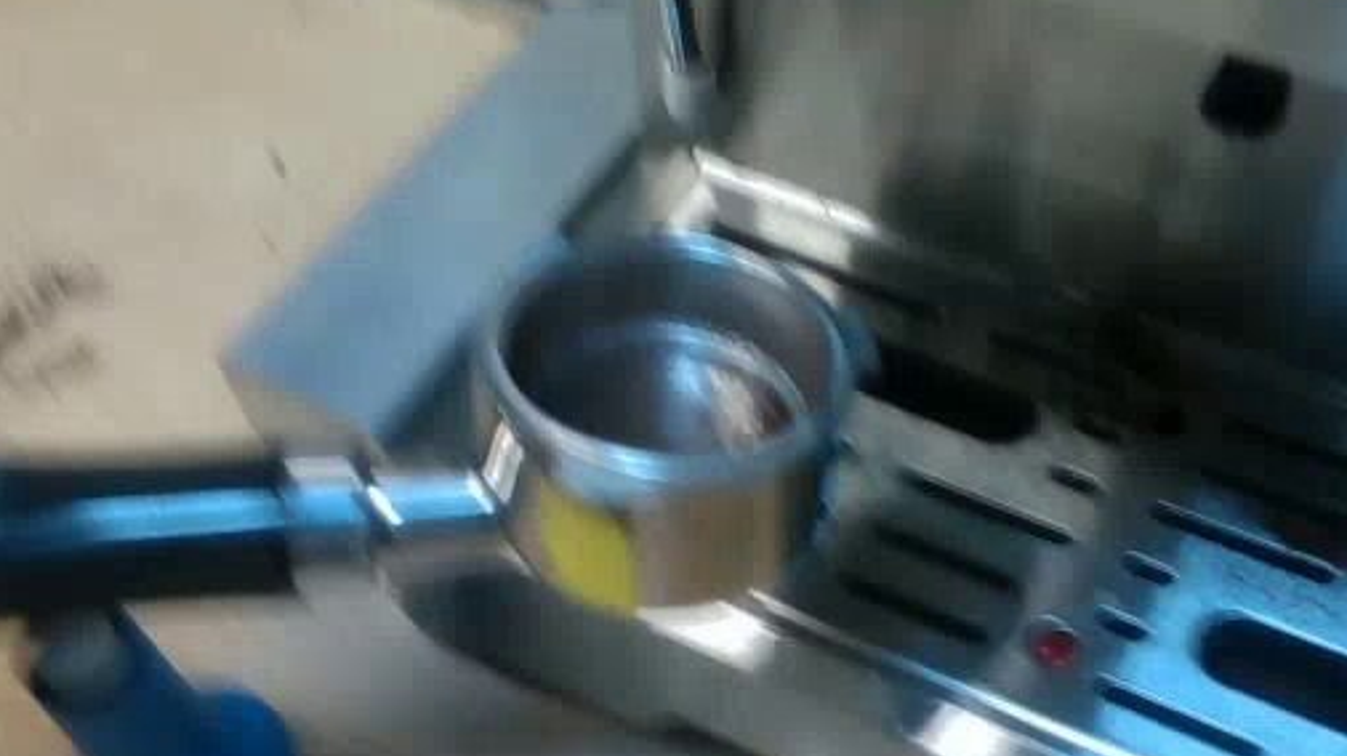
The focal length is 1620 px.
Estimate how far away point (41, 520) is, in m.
0.249
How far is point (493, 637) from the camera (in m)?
0.397
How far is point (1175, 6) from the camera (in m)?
0.195
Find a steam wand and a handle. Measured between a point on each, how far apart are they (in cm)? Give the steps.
Steam wand: pixel (666, 1), depth ≈ 38.5 cm
Handle: pixel (145, 531), depth ≈ 25.1 cm
Gap across the image ≈ 14.3 cm
Depth gap = 38.5 − 25.1 = 13.4 cm
Straight-line distance = √(gap across the image² + depth gap²) = √(14.3² + 13.4²) = 19.6 cm
